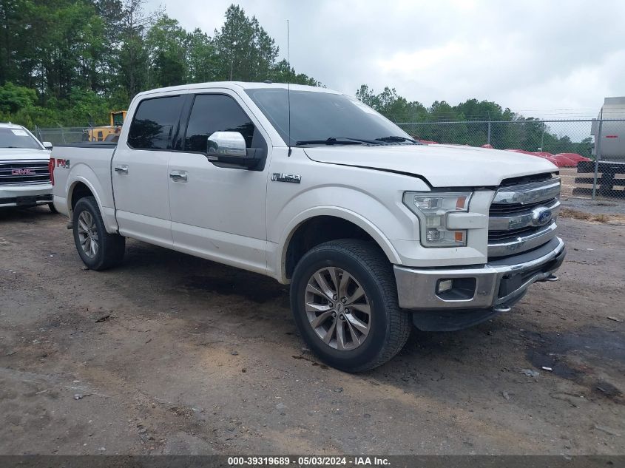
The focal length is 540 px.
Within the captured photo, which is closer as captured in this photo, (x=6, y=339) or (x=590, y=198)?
(x=6, y=339)

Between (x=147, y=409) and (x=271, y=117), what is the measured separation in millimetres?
2420

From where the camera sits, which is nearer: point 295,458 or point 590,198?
point 295,458

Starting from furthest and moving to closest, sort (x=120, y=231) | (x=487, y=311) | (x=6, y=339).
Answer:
(x=120, y=231) → (x=6, y=339) → (x=487, y=311)

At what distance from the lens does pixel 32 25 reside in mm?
42344

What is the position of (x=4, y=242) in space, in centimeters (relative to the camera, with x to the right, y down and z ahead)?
(-484, 14, 845)

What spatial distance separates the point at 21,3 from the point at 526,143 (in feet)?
132

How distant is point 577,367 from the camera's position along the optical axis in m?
3.96

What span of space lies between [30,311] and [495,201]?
439cm

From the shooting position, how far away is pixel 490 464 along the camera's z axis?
284cm

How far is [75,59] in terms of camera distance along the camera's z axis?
48469 mm

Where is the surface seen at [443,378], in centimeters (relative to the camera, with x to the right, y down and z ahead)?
(93, 103, 380)

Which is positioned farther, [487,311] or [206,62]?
[206,62]

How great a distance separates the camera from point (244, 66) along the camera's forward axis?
48.5 meters

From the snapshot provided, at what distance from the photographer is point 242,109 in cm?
460

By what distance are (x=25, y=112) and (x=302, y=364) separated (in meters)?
35.8

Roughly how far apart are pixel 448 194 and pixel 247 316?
2.45m

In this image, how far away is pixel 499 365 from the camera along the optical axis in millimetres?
4004

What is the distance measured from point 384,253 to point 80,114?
40.6 meters

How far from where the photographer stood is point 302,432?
10.3ft

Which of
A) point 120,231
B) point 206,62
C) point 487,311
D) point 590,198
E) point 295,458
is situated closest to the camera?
point 295,458

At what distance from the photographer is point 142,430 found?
3148 mm

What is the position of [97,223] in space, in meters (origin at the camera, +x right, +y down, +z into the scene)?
(-2.50, -0.12, 6.25)
